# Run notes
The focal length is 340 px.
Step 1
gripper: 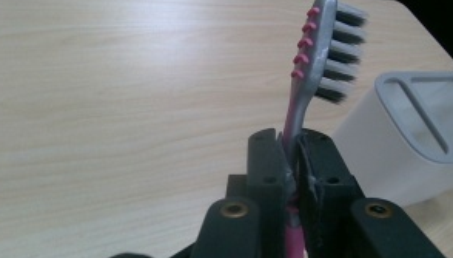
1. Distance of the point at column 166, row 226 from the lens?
9.6 inches.
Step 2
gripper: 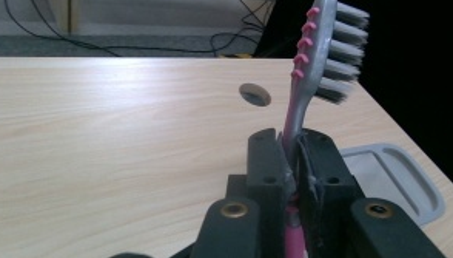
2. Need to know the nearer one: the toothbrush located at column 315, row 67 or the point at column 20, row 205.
The toothbrush located at column 315, row 67.
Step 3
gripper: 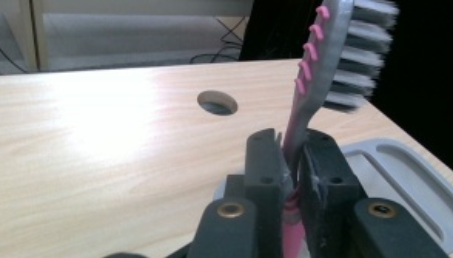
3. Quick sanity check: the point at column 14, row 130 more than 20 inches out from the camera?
No.
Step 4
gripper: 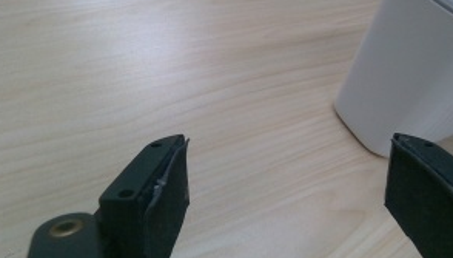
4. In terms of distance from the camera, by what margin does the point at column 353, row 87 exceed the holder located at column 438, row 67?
2.3 inches.
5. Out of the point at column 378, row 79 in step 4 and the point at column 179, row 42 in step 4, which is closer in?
The point at column 378, row 79 in step 4.
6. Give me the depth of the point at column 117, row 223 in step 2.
11.4 inches.
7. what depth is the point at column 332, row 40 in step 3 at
3.1 inches.
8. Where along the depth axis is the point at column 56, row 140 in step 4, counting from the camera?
8.2 inches.
